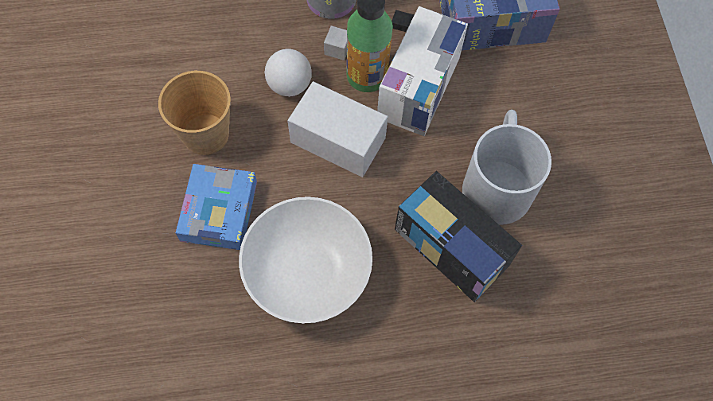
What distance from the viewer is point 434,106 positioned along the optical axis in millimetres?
912

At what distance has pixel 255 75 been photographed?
0.963 m

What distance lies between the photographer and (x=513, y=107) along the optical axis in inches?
37.45

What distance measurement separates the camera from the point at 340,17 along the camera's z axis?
99.3 centimetres

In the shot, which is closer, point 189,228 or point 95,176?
point 189,228

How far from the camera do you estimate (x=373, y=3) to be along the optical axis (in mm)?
832

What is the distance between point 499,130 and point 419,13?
18.1 cm

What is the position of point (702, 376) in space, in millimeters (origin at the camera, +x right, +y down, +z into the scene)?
(370, 189, 823)

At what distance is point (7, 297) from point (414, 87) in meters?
0.508

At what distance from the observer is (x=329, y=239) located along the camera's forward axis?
2.851 feet

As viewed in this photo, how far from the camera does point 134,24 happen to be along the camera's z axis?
3.249 ft

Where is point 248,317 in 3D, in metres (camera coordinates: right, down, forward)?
(-0.118, 0.128, 0.840)

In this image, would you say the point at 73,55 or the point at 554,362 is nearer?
the point at 554,362

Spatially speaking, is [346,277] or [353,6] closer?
[346,277]

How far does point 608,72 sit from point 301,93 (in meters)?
0.388

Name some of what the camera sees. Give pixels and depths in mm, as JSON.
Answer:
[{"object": "box", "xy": [216, 207], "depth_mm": 860}, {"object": "cube", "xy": [336, 43], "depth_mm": 952}, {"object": "mug", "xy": [507, 169], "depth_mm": 913}, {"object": "cup", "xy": [197, 110], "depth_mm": 926}]

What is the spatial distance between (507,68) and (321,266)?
0.351 metres

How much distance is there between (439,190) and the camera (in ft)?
2.713
